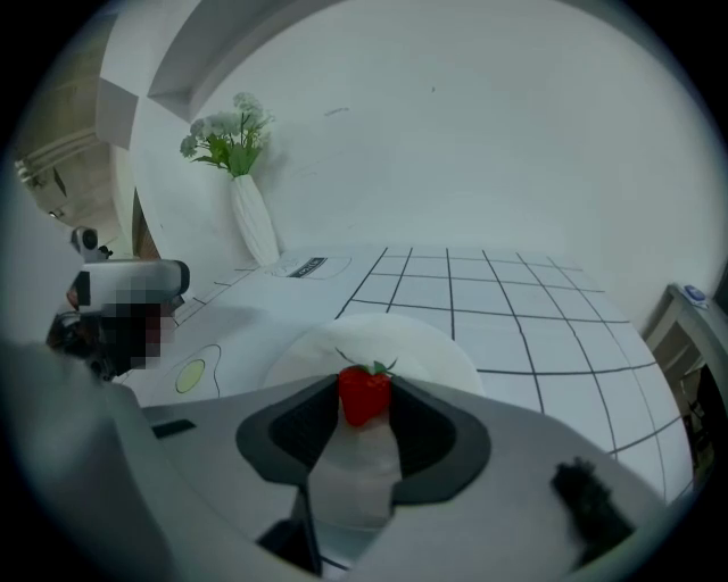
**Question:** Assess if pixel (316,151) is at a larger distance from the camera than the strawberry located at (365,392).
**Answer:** Yes

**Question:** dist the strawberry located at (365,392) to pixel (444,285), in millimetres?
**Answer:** Roughly 164 mm

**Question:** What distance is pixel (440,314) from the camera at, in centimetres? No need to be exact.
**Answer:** Roughly 17 cm

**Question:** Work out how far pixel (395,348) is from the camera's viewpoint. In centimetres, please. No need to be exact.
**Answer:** Roughly 14 cm

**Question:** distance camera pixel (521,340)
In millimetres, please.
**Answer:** Roughly 120 mm

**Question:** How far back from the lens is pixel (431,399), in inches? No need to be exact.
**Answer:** Roughly 3 in

